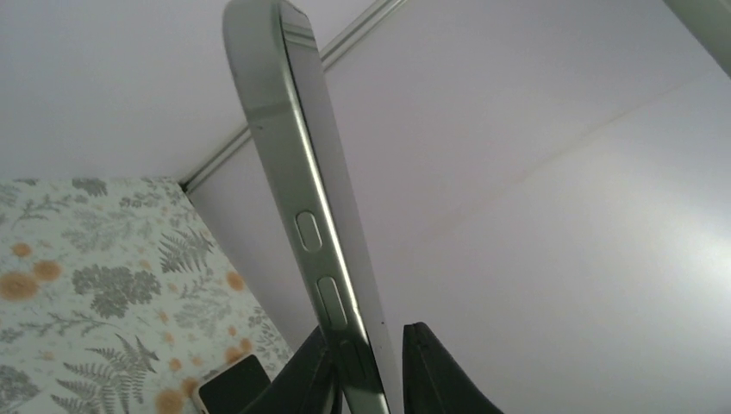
- Depth check: is the spot at column 118, row 274 in front of the spot at column 585, row 366 from the camera's point of view? True or false?
- True.
- Depth check: is the spot at column 685, row 348 in front of the spot at column 75, row 115 from the camera's point of view? True or false?
- False.
- Depth check: is the spot at column 307, row 379 in front of the spot at column 642, row 148 from the camera's point of view? True or false?
- True.
- Estimate the distance from the camera to the spot at column 533, row 30. In centimetres, please. A rough figure will do. Write numbers in words.
- Sixty-eight centimetres.
- Let me check the distance from the spot at column 118, row 274 to the spot at column 585, row 366. In centimetres, please. A rough figure will do. Write numbers in words.
- Eighty-four centimetres.
